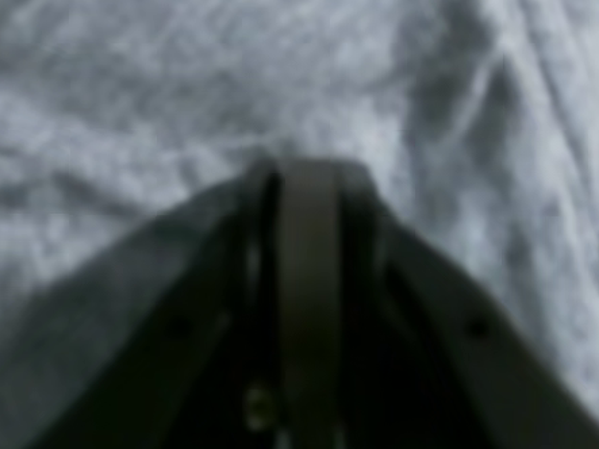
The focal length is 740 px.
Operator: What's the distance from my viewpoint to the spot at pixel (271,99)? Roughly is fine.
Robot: About 11 centimetres.
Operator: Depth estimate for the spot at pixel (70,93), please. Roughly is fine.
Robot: 10 centimetres from the camera.
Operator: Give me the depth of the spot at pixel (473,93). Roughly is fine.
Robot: Approximately 12 centimetres.
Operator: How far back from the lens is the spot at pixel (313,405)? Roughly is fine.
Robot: 10 centimetres or so.
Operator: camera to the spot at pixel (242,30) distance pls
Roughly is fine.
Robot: I'd say 11 centimetres.
